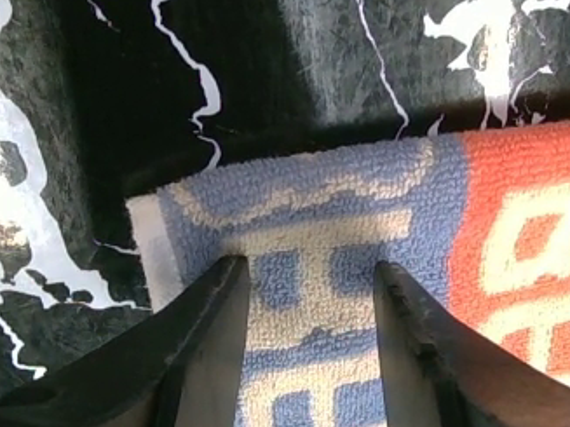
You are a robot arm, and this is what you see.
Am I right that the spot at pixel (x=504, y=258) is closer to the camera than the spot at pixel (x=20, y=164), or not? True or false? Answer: false
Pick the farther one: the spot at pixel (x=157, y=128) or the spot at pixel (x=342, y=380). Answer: the spot at pixel (x=342, y=380)
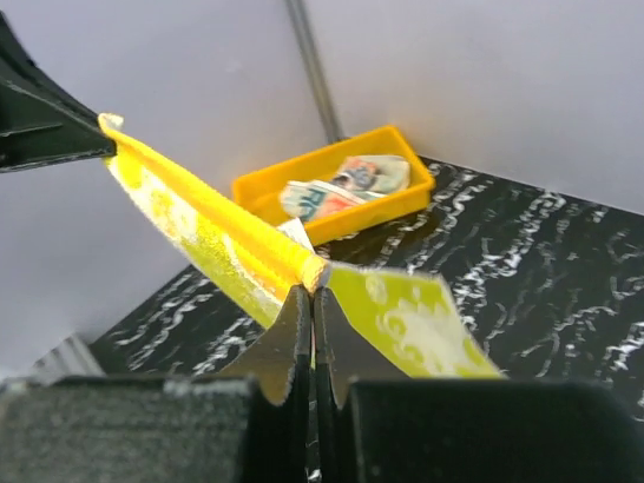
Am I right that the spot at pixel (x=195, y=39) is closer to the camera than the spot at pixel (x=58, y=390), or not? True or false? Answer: false
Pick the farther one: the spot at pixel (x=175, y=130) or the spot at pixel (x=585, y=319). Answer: the spot at pixel (x=175, y=130)
